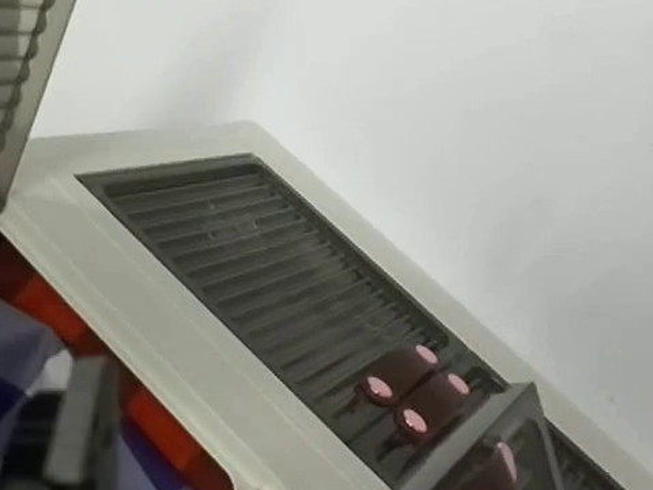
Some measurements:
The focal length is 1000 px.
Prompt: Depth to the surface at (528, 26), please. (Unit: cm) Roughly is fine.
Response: 67 cm

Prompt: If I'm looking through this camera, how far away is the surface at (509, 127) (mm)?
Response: 684 mm

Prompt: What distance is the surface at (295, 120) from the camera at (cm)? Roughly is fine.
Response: 75 cm

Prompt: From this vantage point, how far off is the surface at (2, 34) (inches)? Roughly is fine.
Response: 16 in

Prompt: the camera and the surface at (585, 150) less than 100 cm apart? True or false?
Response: True

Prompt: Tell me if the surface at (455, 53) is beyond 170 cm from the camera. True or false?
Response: False

